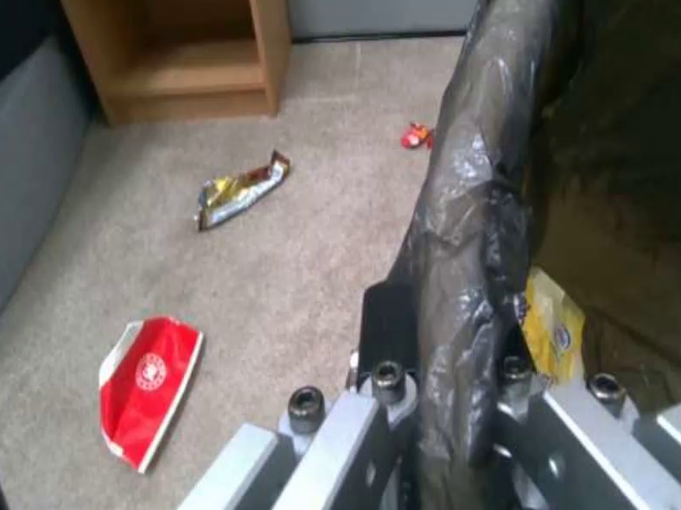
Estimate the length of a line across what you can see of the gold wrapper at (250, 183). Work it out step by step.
Actual span ≈ 18.3 cm
Edges: (199, 209), (289, 164)
Span in pixels = √((289 - 199)² + (209 - 164)²) = 101 px
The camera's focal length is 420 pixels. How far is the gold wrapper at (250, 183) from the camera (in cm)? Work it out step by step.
Distance = focal length · actual span / span in pixels = 420 · 18.3 / 101 = 76.1 cm
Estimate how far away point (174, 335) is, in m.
0.58
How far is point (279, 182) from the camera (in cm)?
82.7
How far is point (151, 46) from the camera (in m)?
1.07
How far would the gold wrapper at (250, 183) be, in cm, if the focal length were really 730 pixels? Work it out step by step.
Distance = focal length · actual span / span in pixels = 730 · 18.3 / 101 = 132.3 cm
